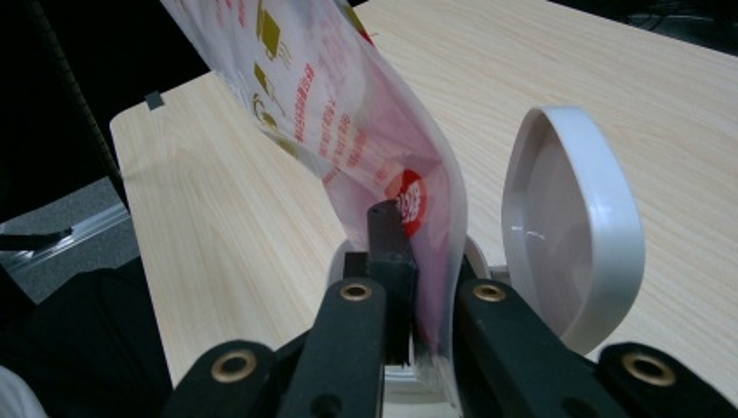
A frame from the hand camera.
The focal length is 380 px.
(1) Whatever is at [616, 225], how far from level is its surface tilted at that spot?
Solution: 25°
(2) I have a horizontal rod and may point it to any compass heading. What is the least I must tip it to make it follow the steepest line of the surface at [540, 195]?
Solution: 83°
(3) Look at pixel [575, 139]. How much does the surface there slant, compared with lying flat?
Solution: 3°
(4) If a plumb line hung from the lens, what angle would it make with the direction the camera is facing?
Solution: 41°
